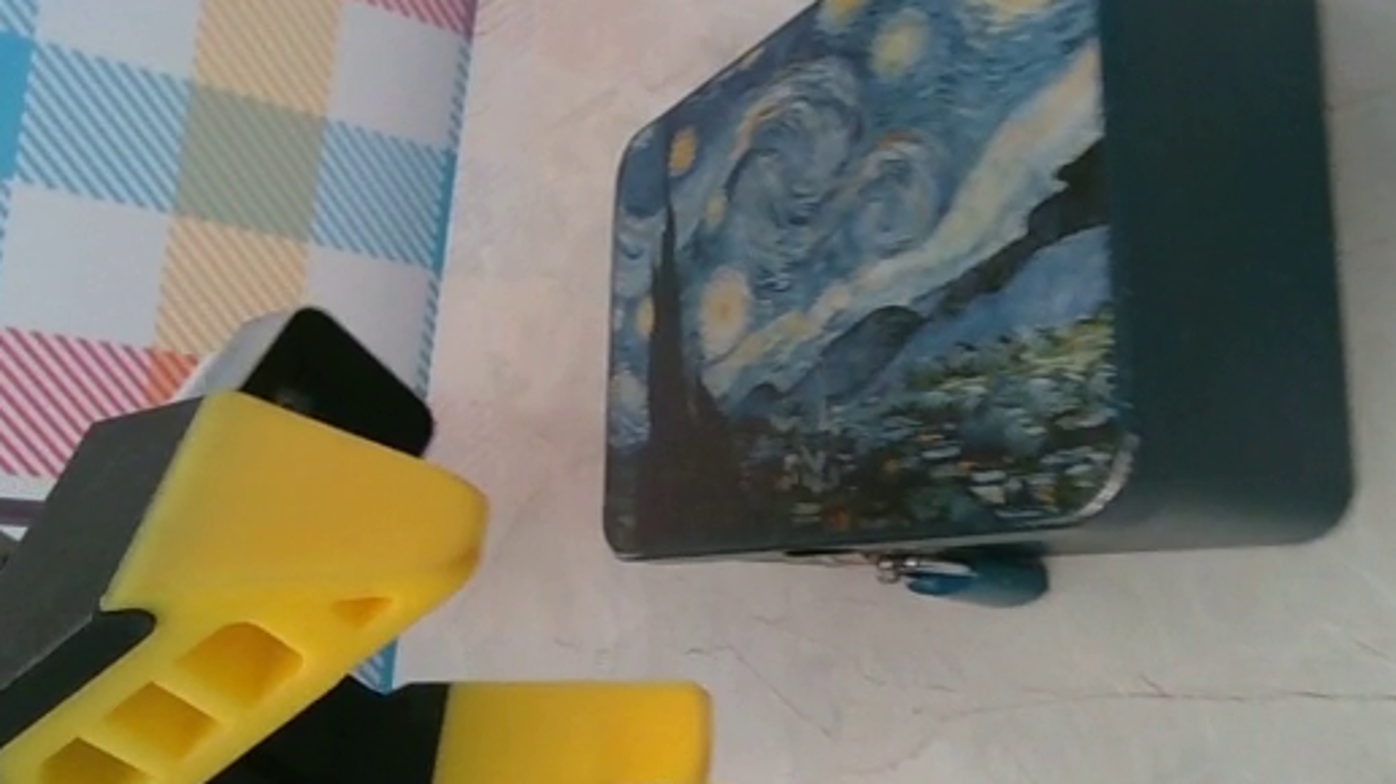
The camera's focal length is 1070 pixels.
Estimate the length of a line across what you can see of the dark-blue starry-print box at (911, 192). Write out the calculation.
Real span ≈ 18.4 cm
Edges: (618, 197), (1327, 186)
Span in pixels = √((1327 - 618)² + (197 - 186)²) = 709 px
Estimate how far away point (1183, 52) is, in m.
0.189
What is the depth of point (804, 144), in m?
0.247
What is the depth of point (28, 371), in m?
0.636
